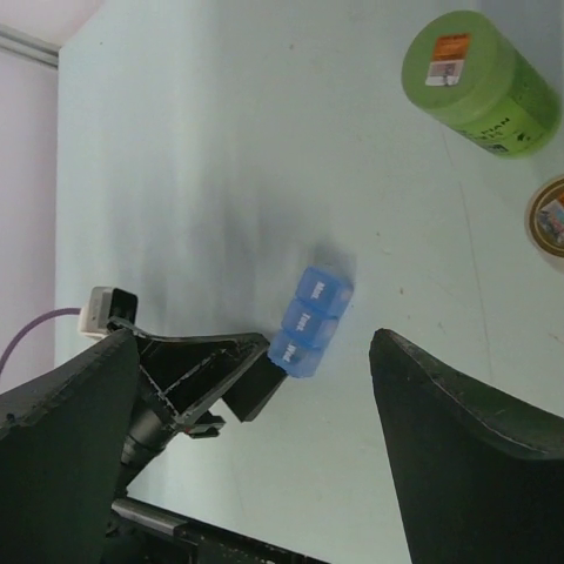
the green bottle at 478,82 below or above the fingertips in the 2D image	above
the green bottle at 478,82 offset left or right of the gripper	10.5 cm to the right
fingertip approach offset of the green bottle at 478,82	14.1 cm
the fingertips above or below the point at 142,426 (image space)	above
